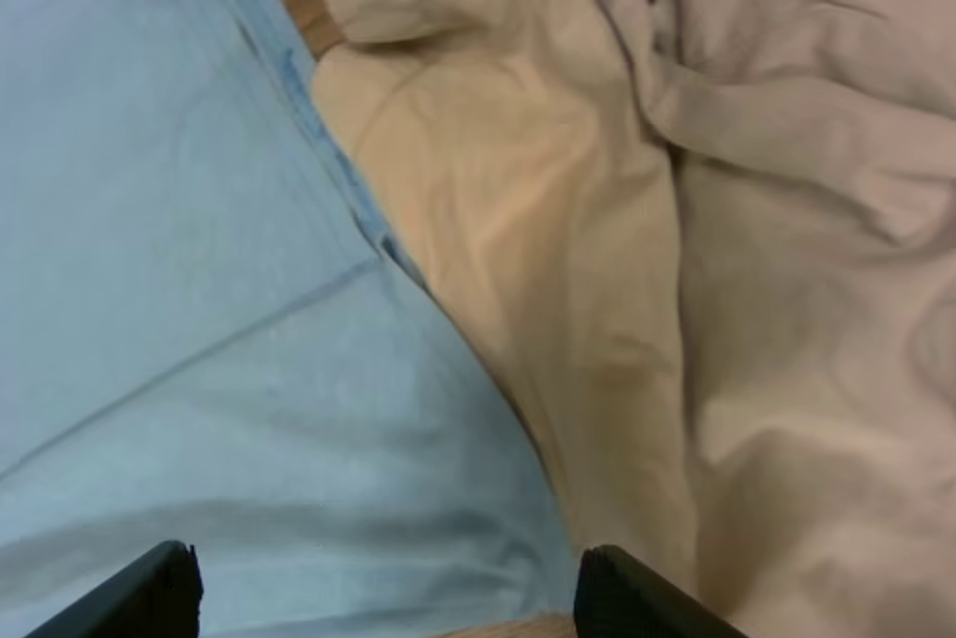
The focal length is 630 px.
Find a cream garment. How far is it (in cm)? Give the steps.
Pixel: (479, 115)
Endpoints: (458, 325), (672, 199)
Apparent size = sqrt((672 - 458)^2 + (325 - 199)^2) = 248 px
Physical size ≈ 7.9 cm
Distance from the camera = focal length * physical size / apparent size = 630 * 7.9 / 248 = 20.1 cm
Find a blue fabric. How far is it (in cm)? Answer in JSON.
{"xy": [113, 357], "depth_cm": 26.1}
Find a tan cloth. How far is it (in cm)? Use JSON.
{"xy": [828, 103], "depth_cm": 14.3}
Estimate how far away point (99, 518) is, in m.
0.272
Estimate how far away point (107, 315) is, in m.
0.259
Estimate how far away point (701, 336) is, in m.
0.187
